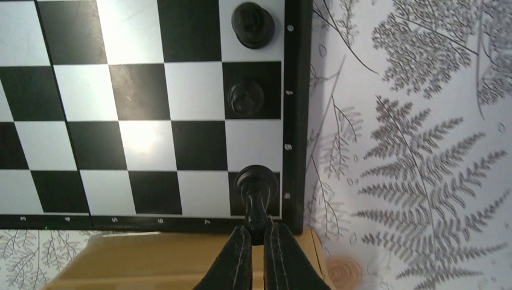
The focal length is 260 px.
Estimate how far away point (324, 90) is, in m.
0.155
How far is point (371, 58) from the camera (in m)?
0.148
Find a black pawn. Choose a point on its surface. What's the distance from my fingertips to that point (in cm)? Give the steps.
Where the fingertips would meet: pixel (262, 239), depth ≈ 9.5 cm
Black pawn: pixel (251, 18), depth ≈ 12.2 cm
Forward = object depth − fingertip depth = 12.2 − 9.5 = 2.7 cm
Right of the fingertips ≈ -0.5 cm
Down from the fingertips ≈ -9.5 cm
Distance = √(forward² + right² + down²) = √(2.7² + (-0.5)² + (-9.5)²) = 9.9 cm
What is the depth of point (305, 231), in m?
0.180
